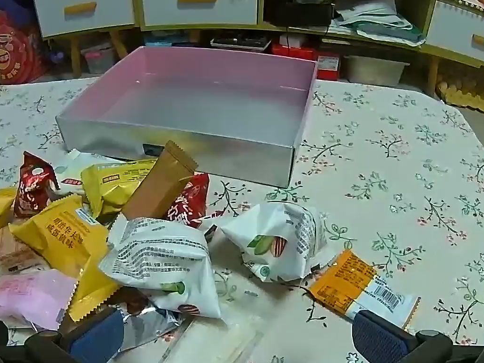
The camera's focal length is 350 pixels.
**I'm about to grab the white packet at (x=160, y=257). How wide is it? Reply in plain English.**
About 63 millimetres, judging by the image.

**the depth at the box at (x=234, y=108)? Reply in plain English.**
It's roughly 405 millimetres from the lens.

